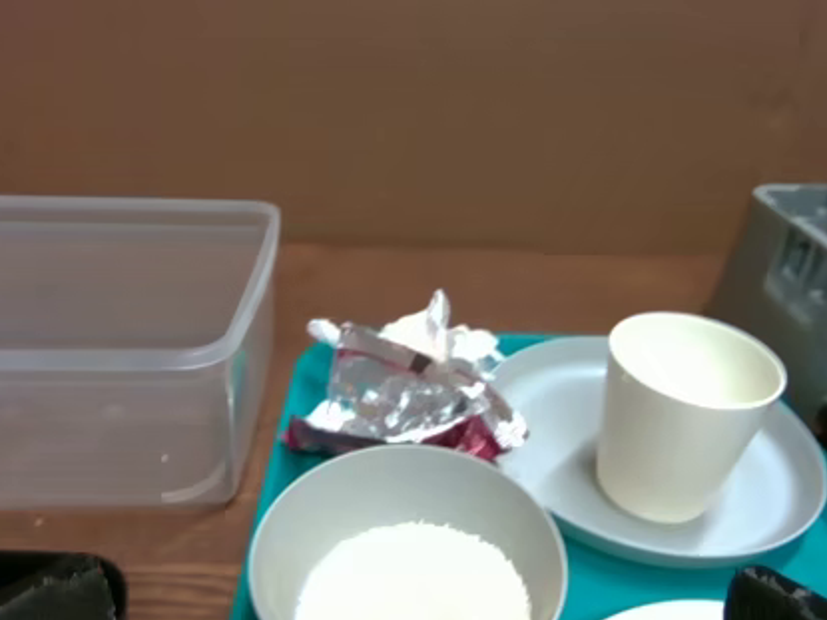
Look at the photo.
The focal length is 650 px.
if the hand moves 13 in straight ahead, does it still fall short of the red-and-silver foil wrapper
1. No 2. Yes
1.
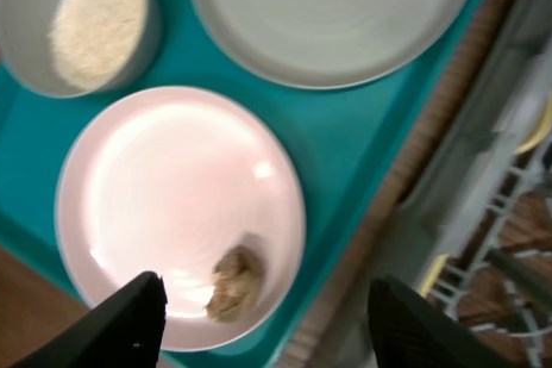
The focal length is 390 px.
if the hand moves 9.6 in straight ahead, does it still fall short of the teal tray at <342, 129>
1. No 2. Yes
1.
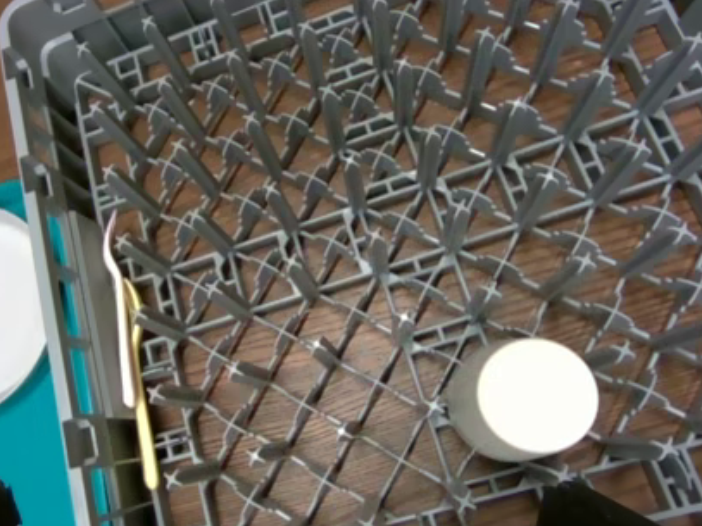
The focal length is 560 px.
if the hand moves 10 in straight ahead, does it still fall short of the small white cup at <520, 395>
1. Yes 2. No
2.
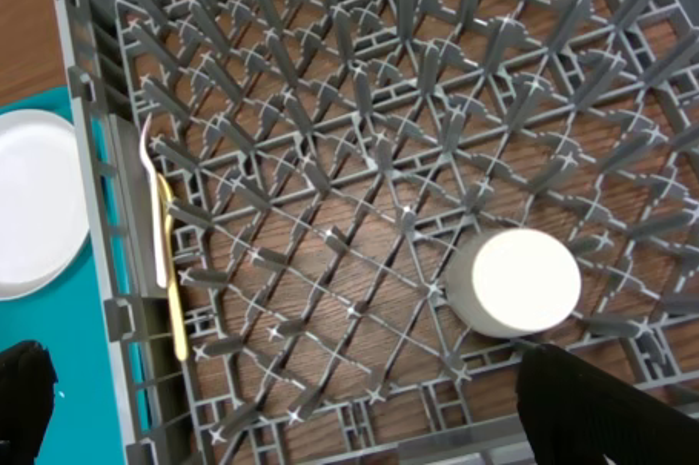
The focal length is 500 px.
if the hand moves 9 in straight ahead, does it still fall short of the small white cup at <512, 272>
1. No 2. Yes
1.
